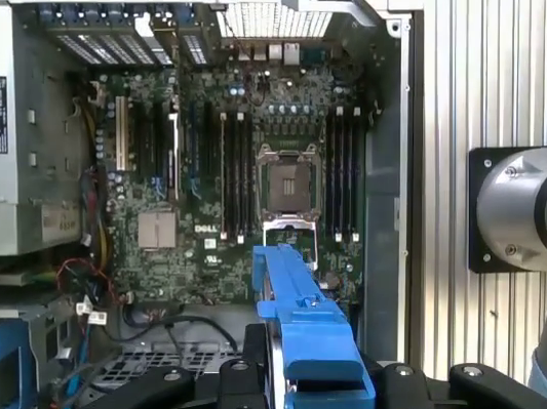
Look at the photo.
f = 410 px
Q: Looking at the picture, what's the actual width of the motherboard near [233, 159]?
A: 30.5 centimeters.
Q: What distance separates the motherboard near [233, 159] from the camera?
A: 48.8 centimeters.
